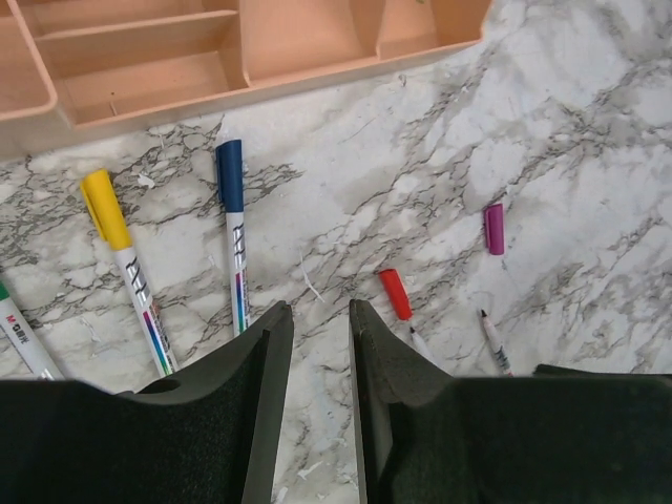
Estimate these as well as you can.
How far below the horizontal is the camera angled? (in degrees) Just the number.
64

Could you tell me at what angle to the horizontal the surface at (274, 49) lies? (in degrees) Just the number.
2

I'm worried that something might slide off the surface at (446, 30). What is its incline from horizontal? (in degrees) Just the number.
89

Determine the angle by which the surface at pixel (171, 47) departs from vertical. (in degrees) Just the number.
1

